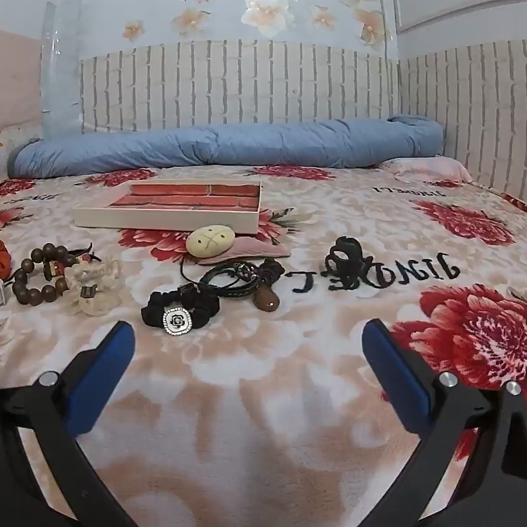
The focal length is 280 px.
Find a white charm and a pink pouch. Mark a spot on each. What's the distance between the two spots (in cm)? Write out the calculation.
White charm: pixel (179, 309), depth ≈ 21.7 cm
Pink pouch: pixel (250, 248), depth ≈ 34.2 cm
Difference across the image ≈ 7.6 cm
Depth difference = 34.2 - 21.7 = 12.5 cm
Straight-line distance = √(difference across the image² + depth difference²) = √(7.6² + 12.5²) = 14.6 cm
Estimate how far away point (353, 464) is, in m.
0.10
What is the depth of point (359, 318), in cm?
22.8
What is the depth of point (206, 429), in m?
0.13
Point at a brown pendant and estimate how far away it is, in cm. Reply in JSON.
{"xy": [267, 300], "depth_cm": 25.9}
